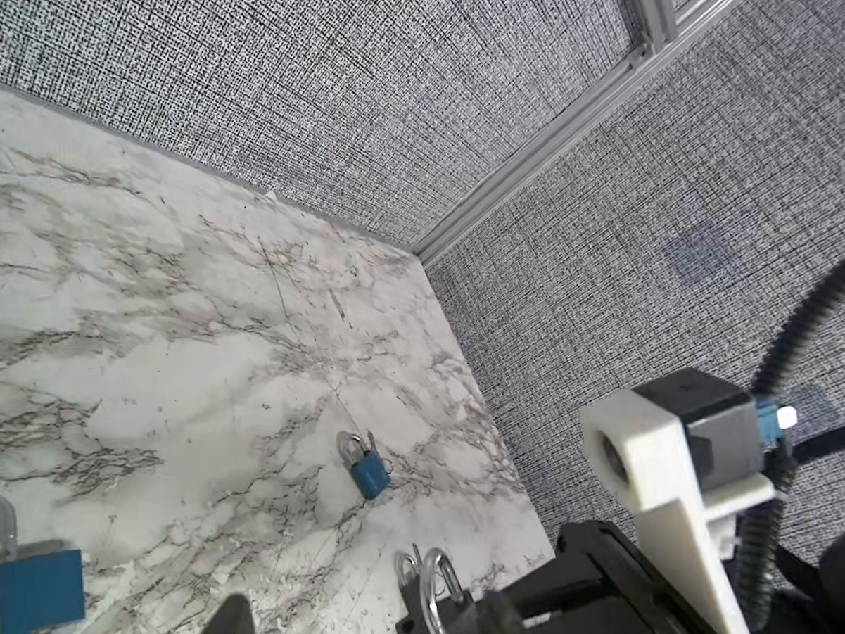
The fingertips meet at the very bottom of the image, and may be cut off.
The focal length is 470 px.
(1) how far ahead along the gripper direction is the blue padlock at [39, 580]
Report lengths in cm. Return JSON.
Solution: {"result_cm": 11.0}
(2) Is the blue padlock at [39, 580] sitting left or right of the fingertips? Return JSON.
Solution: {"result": "left"}
